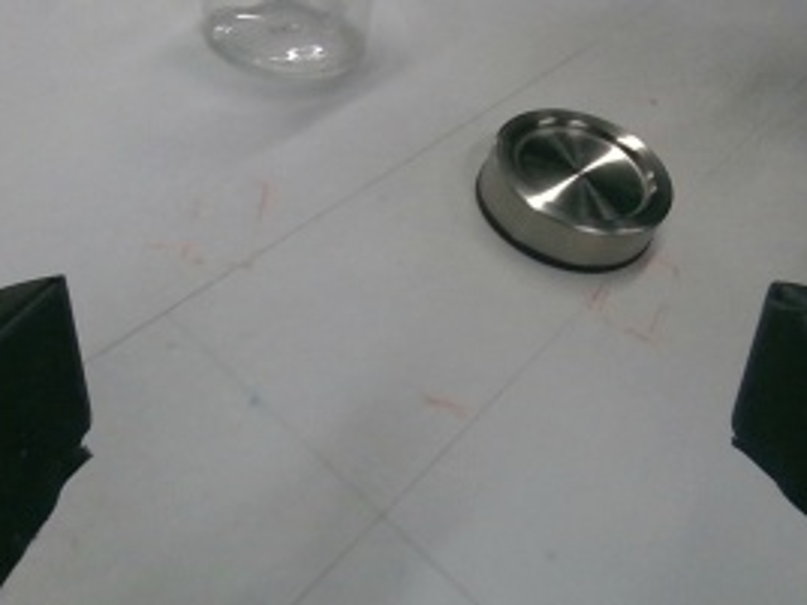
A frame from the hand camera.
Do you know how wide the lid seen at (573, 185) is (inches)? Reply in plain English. The lid seen at (573, 185) is approximately 2.7 inches in width.
